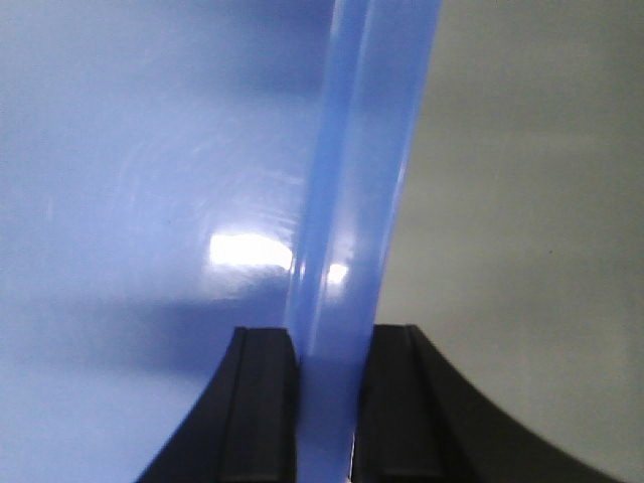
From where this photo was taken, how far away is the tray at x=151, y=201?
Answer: approximately 158 millimetres
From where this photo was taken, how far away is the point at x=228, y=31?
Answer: approximately 156 millimetres
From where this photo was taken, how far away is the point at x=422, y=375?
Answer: approximately 89 millimetres
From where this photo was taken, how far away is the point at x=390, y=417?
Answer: approximately 79 millimetres
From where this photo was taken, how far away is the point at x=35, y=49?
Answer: approximately 153 millimetres
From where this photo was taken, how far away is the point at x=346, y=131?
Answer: approximately 105 millimetres
